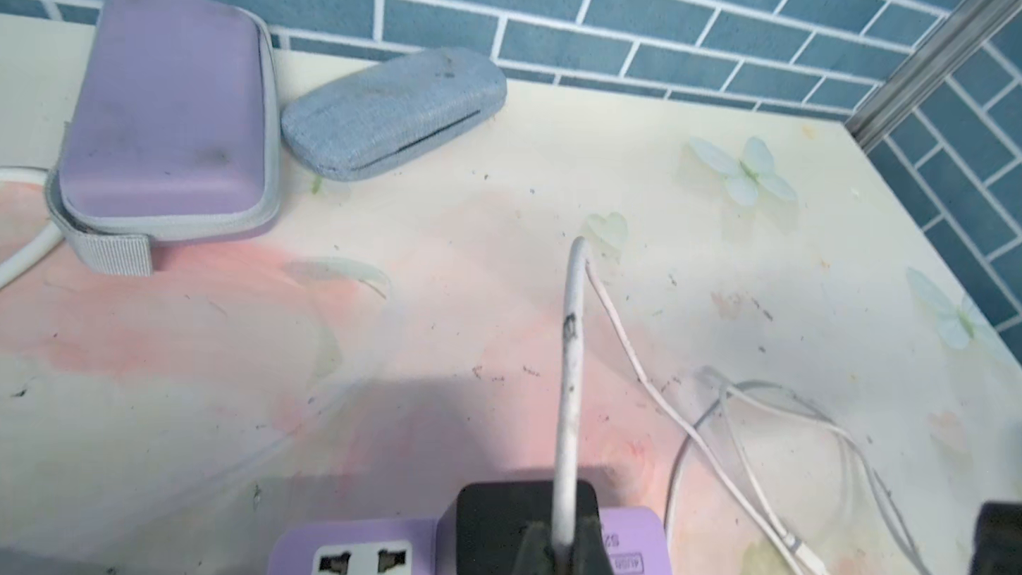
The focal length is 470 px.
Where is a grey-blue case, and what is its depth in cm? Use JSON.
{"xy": [376, 118], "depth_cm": 28.6}
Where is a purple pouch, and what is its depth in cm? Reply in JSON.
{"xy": [170, 158], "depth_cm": 21.3}
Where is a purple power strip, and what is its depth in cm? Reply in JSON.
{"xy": [635, 538], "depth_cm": 20.4}
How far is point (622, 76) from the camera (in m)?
0.45
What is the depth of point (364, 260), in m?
0.26
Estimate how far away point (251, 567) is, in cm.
18.0
